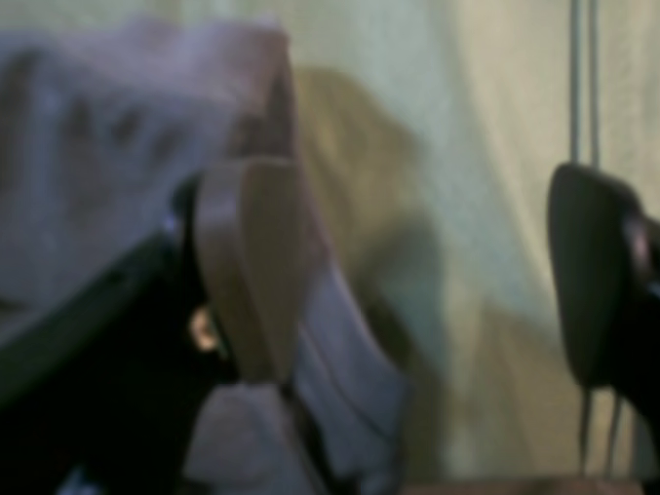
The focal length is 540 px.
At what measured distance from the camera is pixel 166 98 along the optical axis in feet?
0.45

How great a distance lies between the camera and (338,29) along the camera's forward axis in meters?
0.17

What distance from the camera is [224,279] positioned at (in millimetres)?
83

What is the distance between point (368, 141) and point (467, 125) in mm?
31

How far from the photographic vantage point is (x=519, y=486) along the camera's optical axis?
162 millimetres

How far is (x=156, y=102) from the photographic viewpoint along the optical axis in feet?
0.45

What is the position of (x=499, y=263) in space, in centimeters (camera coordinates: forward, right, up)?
(15.9, 5.3, -0.5)

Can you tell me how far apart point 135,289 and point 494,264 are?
0.11 m

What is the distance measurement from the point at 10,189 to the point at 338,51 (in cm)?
10.3

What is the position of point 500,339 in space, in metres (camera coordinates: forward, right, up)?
(0.161, 0.053, -0.029)

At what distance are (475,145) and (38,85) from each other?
120 millimetres

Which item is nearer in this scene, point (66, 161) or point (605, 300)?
point (605, 300)

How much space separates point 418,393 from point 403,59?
10.4cm

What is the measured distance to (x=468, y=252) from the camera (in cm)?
16.2

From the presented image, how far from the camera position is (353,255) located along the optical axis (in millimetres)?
169

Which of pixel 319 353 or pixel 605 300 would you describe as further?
pixel 319 353

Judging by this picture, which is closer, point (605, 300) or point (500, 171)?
point (605, 300)

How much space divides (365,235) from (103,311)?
0.10 metres

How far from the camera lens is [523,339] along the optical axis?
159 mm

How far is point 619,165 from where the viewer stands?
0.15 metres

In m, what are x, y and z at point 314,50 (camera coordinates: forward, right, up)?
(0.170, -0.004, 0.062)
